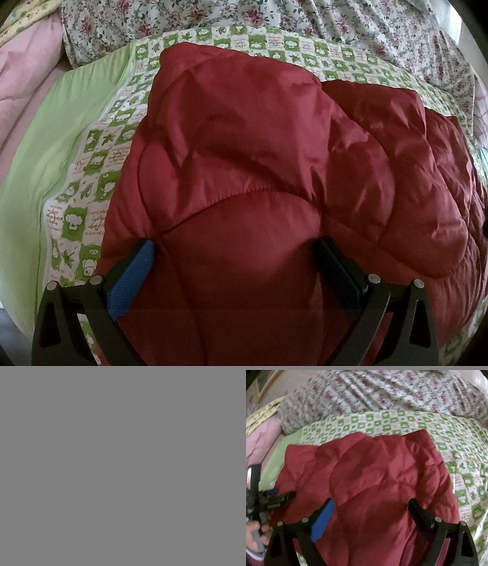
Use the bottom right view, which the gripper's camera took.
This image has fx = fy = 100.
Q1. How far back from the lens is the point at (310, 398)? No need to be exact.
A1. 0.40 m

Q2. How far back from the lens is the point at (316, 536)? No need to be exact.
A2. 0.06 m

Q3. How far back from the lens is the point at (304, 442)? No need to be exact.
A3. 0.52 m

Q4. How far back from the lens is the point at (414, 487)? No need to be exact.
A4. 0.12 m

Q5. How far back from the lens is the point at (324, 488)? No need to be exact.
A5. 0.14 m

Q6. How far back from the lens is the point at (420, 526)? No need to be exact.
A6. 0.07 m

